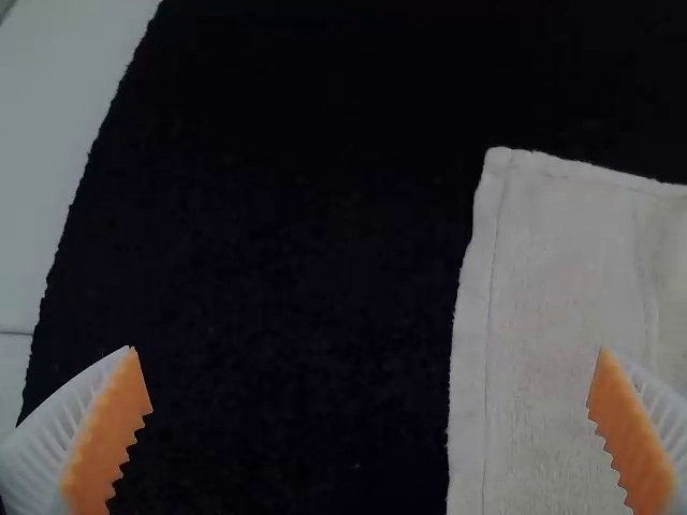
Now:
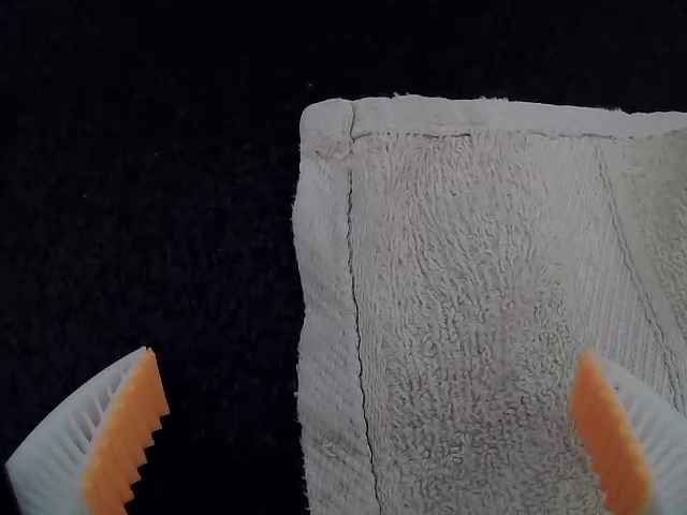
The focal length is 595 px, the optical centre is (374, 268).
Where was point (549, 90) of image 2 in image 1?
[617, 163]
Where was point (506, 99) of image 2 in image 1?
[590, 163]
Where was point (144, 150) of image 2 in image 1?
[401, 150]
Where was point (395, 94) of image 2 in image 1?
[533, 151]
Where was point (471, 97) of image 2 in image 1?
[572, 159]
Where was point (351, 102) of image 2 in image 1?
[511, 150]
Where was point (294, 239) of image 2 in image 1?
[473, 208]
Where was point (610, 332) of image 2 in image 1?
[621, 286]
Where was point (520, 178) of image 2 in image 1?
[589, 203]
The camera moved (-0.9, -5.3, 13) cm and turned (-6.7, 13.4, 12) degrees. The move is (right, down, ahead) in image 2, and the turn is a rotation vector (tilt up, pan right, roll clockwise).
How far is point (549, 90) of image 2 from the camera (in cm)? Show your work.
Match in image 1: (617, 163)
Lens distortion: too large to triangulate
Estimated depth ≈ 15.5 cm
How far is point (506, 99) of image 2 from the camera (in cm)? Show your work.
Match in image 1: (590, 163)
Lens distortion: too large to triangulate
Estimated depth ≈ 15.1 cm
